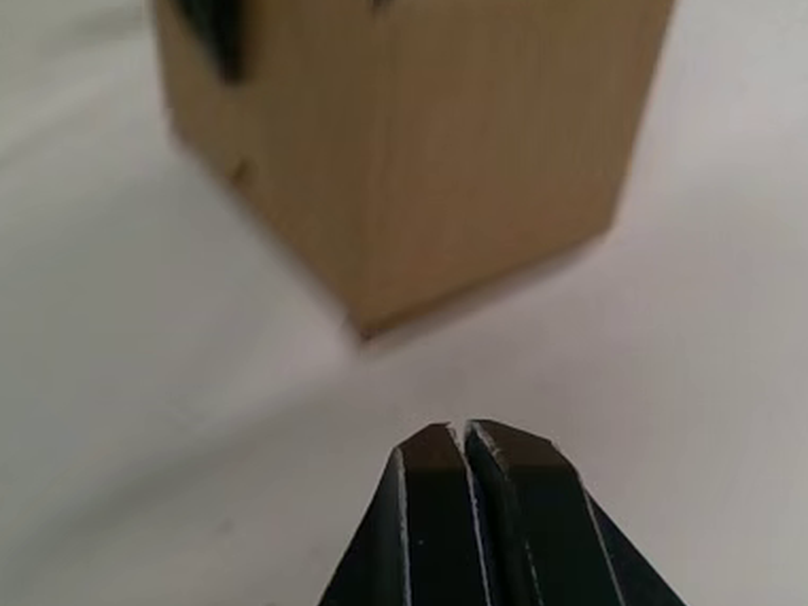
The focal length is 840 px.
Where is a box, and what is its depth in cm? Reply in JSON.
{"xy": [410, 79], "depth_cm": 13.8}
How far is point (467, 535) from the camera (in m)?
0.07
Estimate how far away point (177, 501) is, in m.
0.16
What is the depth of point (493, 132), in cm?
15.7
